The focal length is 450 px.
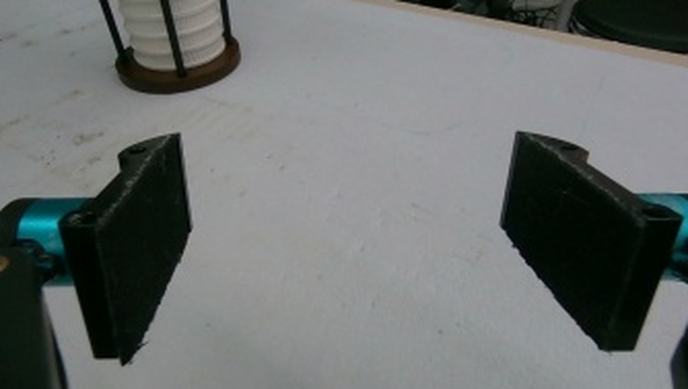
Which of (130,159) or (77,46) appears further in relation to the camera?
(77,46)

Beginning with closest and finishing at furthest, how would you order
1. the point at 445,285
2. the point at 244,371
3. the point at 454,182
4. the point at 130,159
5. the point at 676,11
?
the point at 130,159 < the point at 244,371 < the point at 445,285 < the point at 454,182 < the point at 676,11

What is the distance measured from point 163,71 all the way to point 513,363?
31.9 cm

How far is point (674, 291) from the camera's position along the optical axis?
215mm

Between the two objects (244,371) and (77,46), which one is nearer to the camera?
(244,371)

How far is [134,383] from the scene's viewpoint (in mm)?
176

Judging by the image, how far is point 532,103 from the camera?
334 millimetres

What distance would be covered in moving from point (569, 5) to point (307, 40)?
1552 millimetres

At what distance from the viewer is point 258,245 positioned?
231 millimetres

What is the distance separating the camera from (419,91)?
0.348m

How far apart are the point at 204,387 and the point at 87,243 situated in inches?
5.16

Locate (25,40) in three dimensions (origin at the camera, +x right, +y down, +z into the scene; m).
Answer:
(-0.328, -0.159, 0.432)

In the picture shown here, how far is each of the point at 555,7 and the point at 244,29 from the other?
2.013m

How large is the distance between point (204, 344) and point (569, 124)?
271mm

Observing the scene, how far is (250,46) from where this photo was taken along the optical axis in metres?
0.413

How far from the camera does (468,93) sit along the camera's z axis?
0.344 meters

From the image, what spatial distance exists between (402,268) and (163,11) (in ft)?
0.810

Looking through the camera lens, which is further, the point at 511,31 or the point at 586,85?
the point at 511,31

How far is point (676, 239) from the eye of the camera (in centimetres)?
8.3

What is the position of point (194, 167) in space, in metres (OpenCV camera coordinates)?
(-0.095, -0.017, 0.278)

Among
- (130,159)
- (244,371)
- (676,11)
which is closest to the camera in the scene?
(130,159)

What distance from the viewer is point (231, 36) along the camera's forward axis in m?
0.392

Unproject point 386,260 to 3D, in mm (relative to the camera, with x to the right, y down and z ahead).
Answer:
(20, 33, 225)
